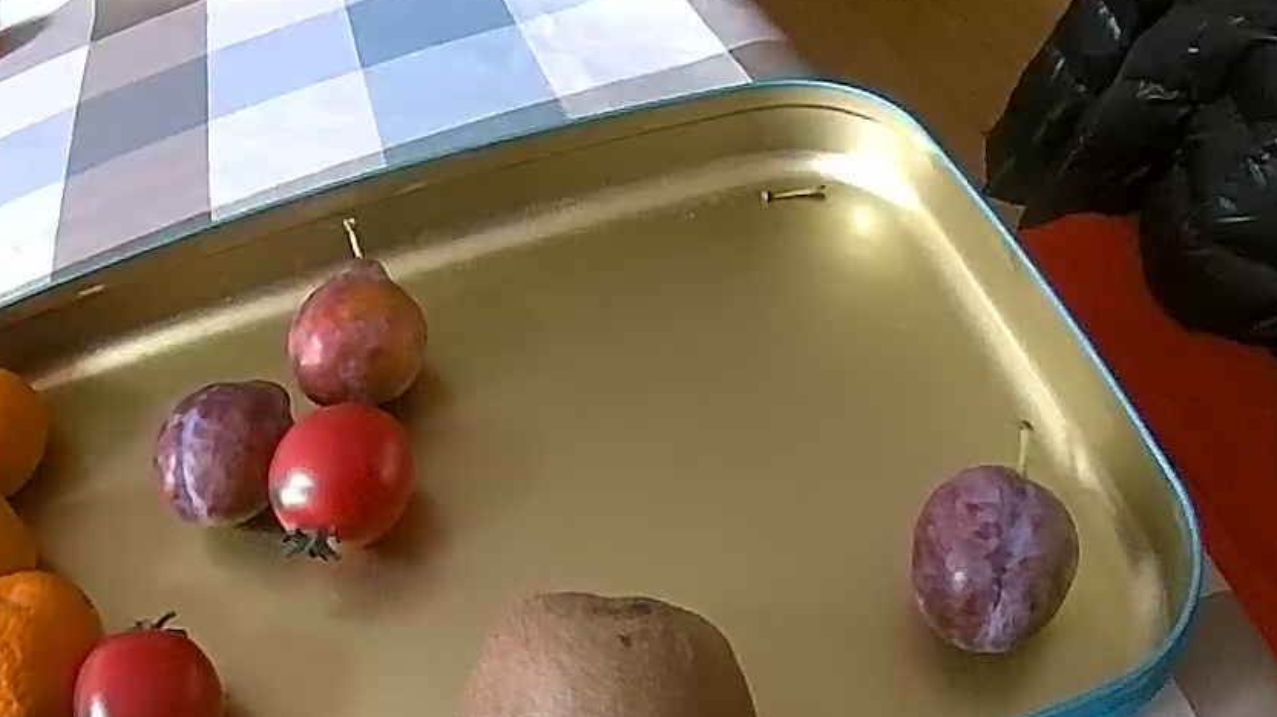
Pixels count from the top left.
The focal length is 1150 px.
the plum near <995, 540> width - 1.4 inches
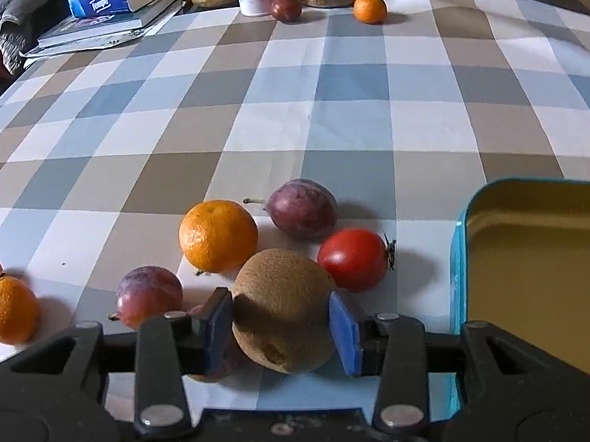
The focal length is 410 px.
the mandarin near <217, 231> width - 1.7 inches
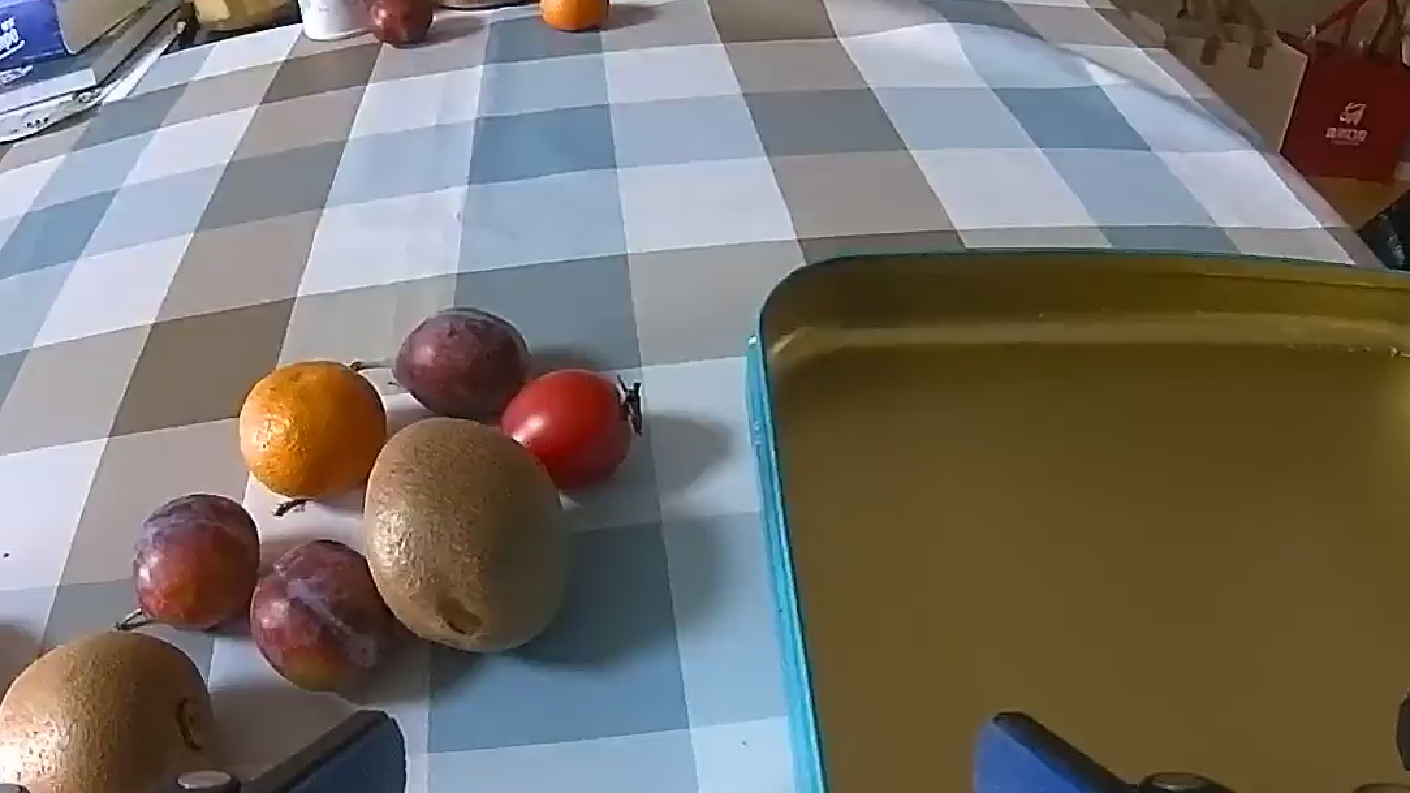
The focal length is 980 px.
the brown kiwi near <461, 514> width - 1.9 inches
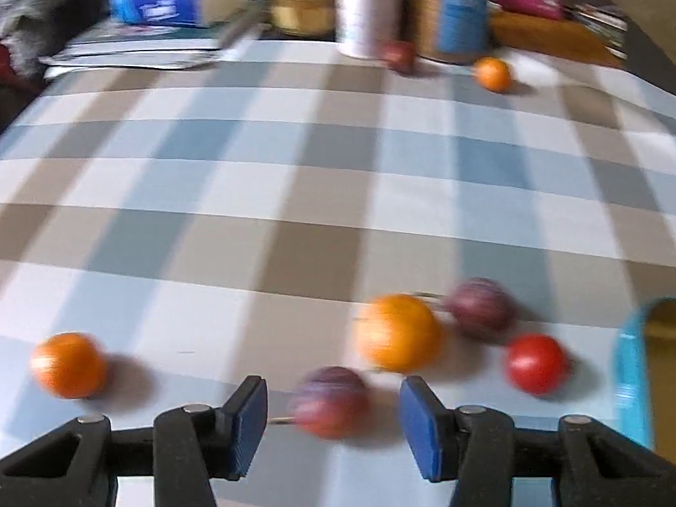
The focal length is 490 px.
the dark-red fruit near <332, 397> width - 1.4 inches
